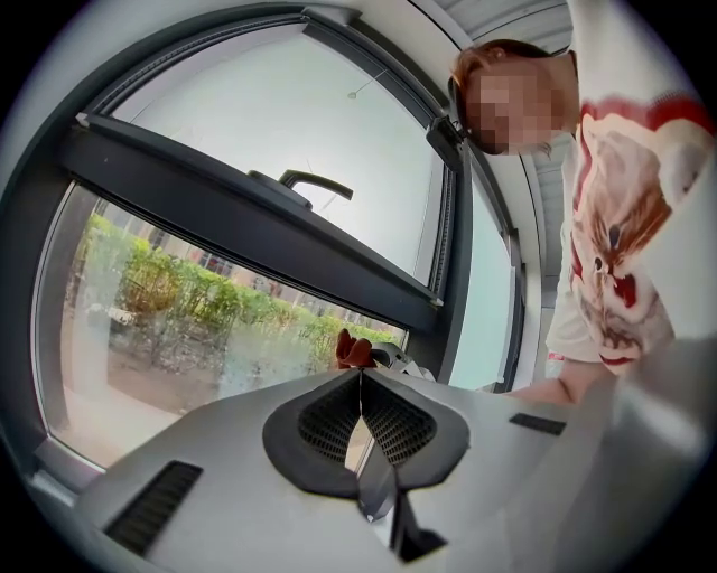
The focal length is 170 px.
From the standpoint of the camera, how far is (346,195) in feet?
0.84

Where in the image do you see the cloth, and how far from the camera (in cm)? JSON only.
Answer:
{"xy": [353, 350], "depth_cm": 29.8}

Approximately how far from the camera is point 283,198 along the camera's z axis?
20.4 centimetres

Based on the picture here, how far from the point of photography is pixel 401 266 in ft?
1.36

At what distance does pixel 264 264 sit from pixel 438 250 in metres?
0.41

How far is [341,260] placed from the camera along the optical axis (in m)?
0.26

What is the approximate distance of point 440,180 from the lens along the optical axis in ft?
1.65

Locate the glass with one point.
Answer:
(168, 313)

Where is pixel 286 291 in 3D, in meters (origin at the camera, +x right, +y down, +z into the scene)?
(-0.130, 0.013, 0.291)

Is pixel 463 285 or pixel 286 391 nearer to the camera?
pixel 286 391

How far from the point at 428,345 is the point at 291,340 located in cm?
31.1

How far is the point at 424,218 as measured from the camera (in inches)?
19.14

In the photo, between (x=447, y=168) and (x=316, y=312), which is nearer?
(x=316, y=312)

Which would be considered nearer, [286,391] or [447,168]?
[286,391]

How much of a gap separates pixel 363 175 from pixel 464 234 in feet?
1.04

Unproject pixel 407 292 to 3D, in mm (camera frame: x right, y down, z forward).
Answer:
(101, 17, 345)

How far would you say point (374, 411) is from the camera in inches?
3.44

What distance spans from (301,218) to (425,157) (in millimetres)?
606

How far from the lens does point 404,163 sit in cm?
45.4
